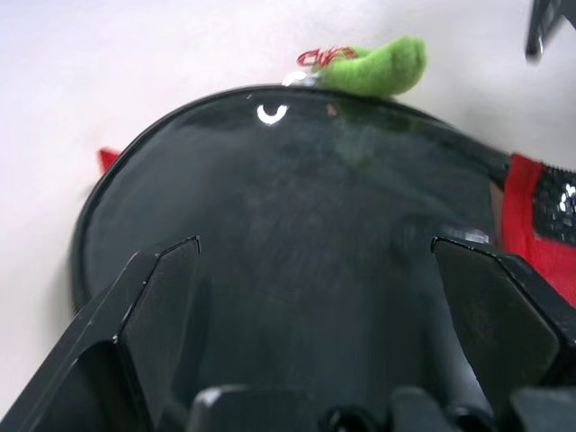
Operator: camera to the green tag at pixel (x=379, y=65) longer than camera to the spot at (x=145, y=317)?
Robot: Yes
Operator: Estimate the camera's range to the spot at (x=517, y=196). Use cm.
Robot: About 14.2 centimeters.
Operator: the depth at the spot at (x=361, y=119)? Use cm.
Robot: 17.2 centimeters from the camera.
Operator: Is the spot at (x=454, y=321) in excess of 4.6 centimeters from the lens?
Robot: Yes
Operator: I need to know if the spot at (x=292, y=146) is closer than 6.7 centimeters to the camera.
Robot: No
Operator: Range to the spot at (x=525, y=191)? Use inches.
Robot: That's 5.6 inches.
